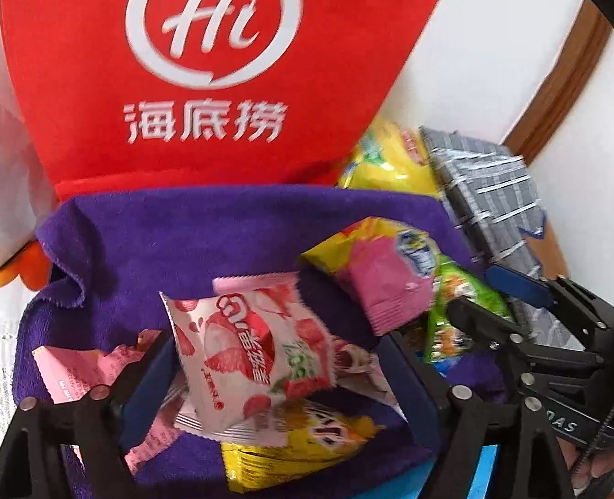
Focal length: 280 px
How much further from the camera does the purple towel at (x=195, y=234) appear to be than the yellow packet at (x=299, y=449)? A rough figure will do.
=> ~91 millimeters
How much further from the camera does pixel (x=257, y=262) appear to be than the pink-and-yellow packet at (x=382, y=274)? A rough figure will do.
=> ~46 millimeters
How much further from the camera does pixel (x=254, y=223) appear to be than pixel (x=224, y=68)? A rough figure will do.
=> ~89 millimeters
Estimate how far from the lens the red paper bag at (x=195, y=59) is. A rough figure will do.
=> ~110 millimeters
Tell me the distance from the viewpoint to pixel (x=515, y=339). A rough figure will do.
=> ~105 millimeters
Need to know the nearer one: pixel (x=350, y=435) or pixel (x=479, y=325).
=> Pixel (x=350, y=435)
